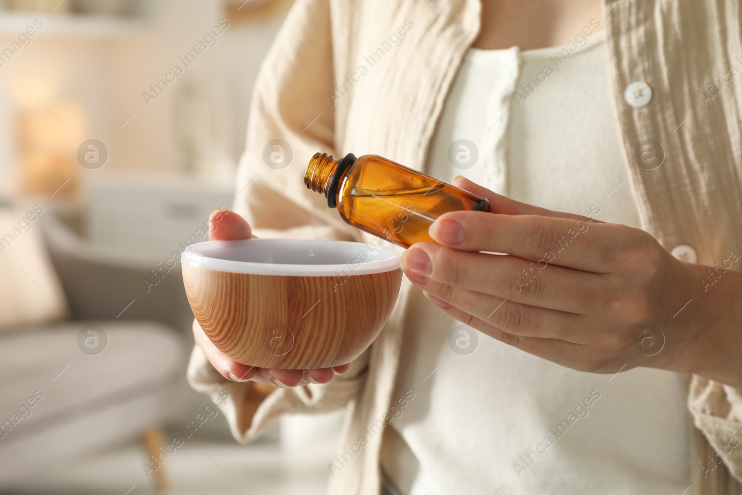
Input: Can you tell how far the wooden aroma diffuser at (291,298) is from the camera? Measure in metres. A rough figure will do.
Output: 0.42 m.
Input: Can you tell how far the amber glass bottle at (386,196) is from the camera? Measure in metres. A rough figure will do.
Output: 0.44 m.
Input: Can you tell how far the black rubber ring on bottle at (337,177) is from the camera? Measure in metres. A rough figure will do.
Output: 0.45 m.
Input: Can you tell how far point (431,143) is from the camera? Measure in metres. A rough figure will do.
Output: 0.54 m.
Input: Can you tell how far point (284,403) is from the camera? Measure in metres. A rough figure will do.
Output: 0.57 m.
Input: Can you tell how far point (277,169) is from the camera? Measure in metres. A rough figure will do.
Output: 0.59 m.
